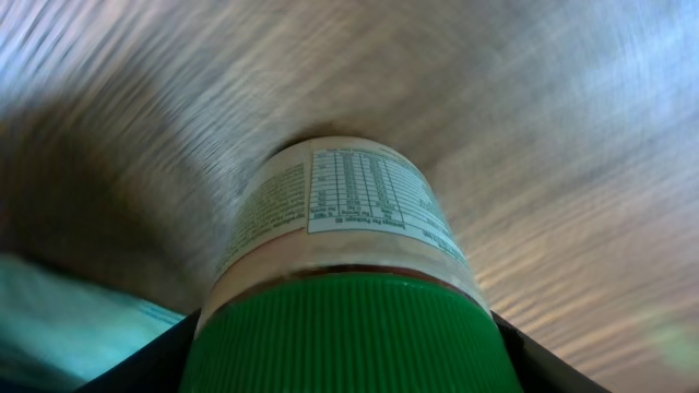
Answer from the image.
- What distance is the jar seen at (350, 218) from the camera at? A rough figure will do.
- About 8 cm.
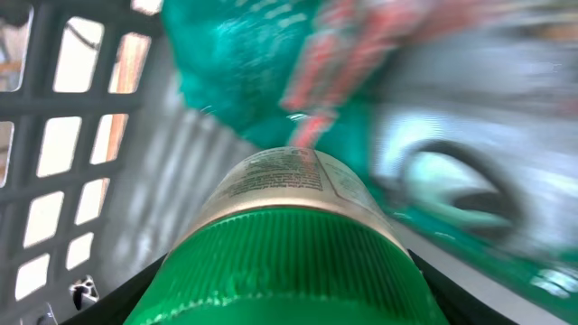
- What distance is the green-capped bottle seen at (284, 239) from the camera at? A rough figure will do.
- About 6 cm.
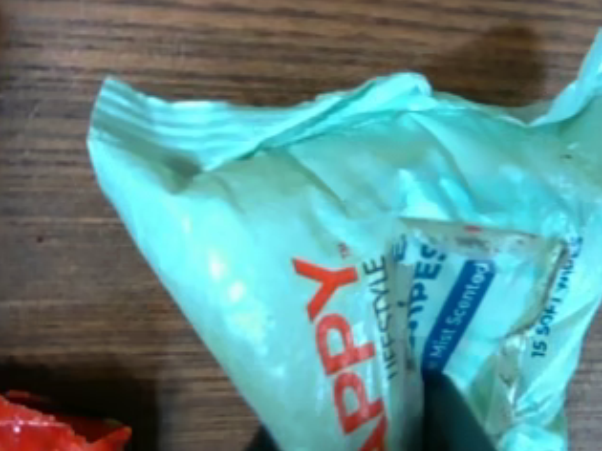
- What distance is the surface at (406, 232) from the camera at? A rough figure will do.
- About 8 cm.
